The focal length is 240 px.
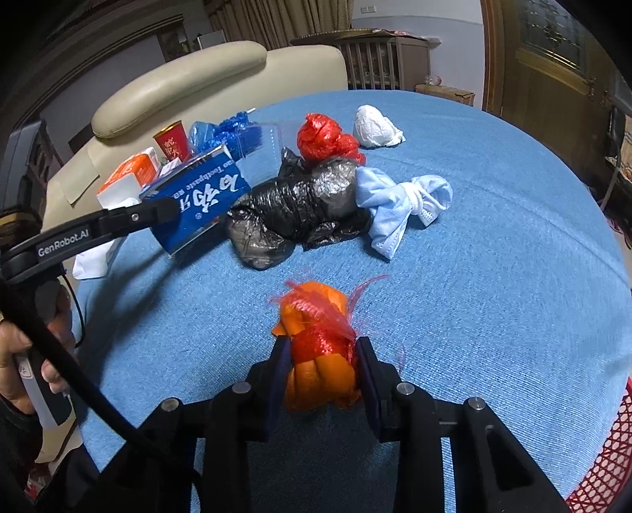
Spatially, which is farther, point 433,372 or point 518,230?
point 518,230

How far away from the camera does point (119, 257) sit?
9.34 inches

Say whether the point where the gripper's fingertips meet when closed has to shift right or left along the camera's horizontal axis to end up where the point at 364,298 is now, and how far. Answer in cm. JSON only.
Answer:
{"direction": "right", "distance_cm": 2.6}

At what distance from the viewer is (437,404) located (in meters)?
0.063

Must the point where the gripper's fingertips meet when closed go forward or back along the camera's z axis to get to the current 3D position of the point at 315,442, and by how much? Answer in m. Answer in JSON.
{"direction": "back", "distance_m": 0.027}

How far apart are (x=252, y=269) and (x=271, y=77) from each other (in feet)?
2.268

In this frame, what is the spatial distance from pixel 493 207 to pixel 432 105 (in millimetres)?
369

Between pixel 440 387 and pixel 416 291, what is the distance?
0.202 ft

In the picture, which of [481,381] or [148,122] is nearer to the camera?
[481,381]

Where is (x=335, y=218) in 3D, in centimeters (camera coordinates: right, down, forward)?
(1.1, -4.2, 16.8)

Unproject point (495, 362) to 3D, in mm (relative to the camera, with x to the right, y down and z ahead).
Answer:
(100, 49, 106)

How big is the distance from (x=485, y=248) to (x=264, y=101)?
706 millimetres

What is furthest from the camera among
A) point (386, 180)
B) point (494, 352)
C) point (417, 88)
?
point (417, 88)

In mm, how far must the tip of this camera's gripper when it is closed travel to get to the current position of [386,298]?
49

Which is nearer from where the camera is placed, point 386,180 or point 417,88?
point 386,180

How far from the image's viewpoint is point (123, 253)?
0.789ft

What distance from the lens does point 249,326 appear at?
5.90 inches

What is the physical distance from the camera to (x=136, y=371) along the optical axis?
0.139m

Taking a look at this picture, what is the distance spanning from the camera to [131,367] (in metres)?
0.142

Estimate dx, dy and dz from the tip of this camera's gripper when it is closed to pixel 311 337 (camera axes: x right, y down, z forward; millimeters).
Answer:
(-5, -13, -35)

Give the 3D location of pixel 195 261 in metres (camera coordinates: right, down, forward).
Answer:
(-0.112, -0.014, 0.197)

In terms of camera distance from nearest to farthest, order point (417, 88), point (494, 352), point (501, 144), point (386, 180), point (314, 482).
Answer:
point (314, 482) → point (494, 352) → point (386, 180) → point (501, 144) → point (417, 88)

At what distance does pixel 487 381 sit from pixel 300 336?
0.348 feet

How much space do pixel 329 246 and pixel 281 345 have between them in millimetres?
101

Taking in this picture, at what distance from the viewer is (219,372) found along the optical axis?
13.3 centimetres

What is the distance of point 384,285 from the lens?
15.1cm

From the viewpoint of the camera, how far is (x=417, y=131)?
288 millimetres
